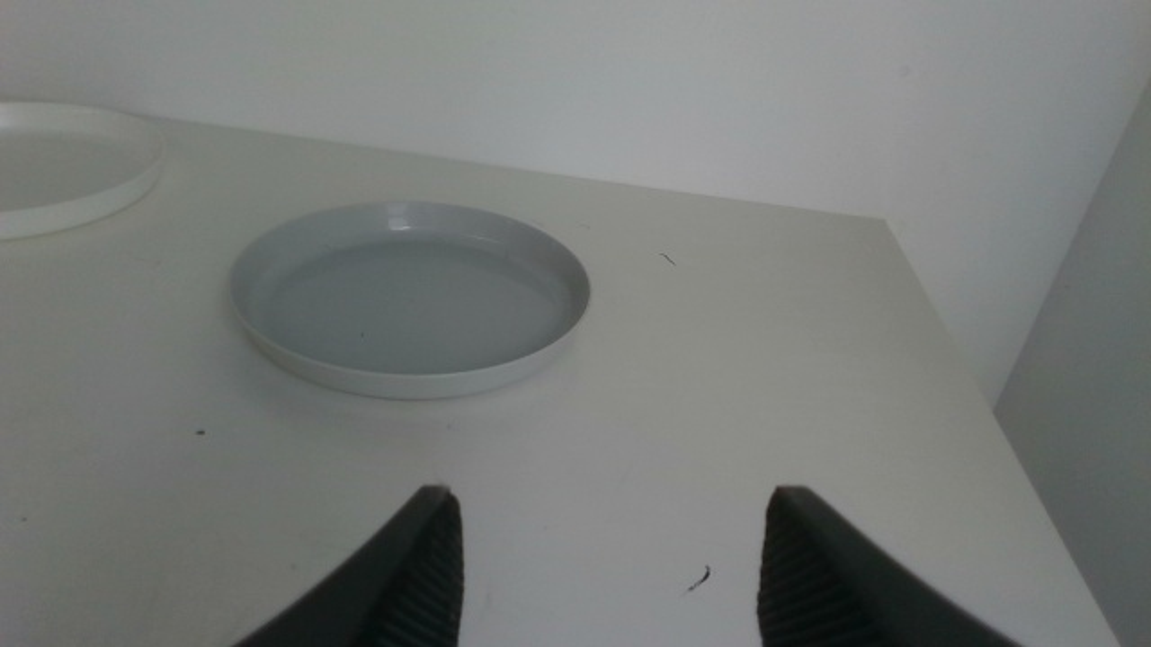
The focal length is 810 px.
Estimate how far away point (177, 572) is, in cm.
27.9
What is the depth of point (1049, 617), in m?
0.31
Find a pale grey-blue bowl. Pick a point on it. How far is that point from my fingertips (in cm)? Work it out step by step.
Where the fingertips would meet: at (621, 538), depth ≈ 11.9 cm
Pale grey-blue bowl: at (409, 297), depth ≈ 44.6 cm
Forward = object depth − fingertip depth = 44.6 − 11.9 = 32.7 cm
Right of the fingertips ≈ -9.8 cm
Down from the fingertips ≈ -4.5 cm
Distance = √(forward² + right² + down²) = √(32.7² + (-9.8)² + (-4.5)²) = 34.4 cm
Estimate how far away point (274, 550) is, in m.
0.29
